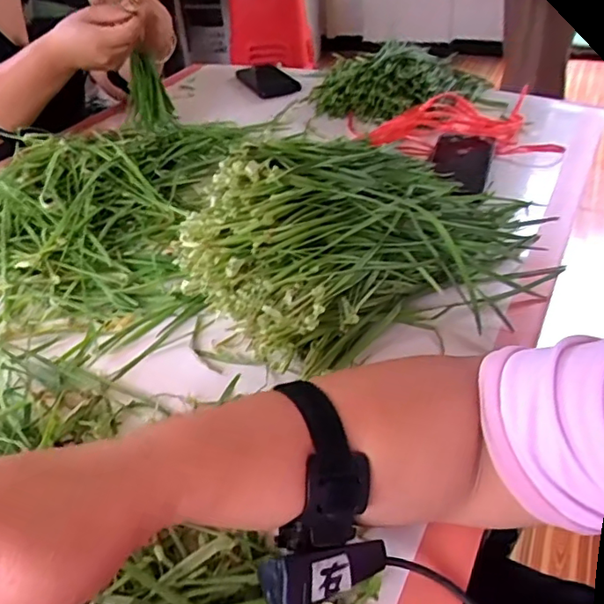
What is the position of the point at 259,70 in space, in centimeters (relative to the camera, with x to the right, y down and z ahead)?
(-8.3, -44.7, 109.2)

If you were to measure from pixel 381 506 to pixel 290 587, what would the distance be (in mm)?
65

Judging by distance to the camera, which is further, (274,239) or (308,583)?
(274,239)

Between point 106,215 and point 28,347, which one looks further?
point 106,215

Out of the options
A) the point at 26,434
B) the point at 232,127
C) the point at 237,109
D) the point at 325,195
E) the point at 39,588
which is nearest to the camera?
the point at 39,588

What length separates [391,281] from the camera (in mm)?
511

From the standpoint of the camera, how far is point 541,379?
1.077ft

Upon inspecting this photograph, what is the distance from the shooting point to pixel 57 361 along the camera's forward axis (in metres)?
0.497

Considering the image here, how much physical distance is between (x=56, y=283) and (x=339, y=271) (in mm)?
297

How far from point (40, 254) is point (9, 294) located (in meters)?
0.051

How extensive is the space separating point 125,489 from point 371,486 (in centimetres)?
13.8

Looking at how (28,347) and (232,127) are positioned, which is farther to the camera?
(232,127)

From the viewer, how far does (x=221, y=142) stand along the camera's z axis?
0.795 metres

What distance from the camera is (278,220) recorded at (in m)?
0.481

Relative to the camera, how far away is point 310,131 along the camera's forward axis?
0.864 metres

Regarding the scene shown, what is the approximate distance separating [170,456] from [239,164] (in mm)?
281

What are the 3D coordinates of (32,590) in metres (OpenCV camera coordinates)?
(-0.099, 0.105, 0.206)

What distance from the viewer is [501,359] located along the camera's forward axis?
0.354m

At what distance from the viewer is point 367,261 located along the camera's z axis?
509 mm

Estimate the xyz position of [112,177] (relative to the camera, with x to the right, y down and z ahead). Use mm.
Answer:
(-233, -153, 694)

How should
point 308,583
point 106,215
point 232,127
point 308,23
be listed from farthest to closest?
point 308,23
point 232,127
point 106,215
point 308,583

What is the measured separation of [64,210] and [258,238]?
11.83 inches

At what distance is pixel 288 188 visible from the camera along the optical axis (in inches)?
18.83
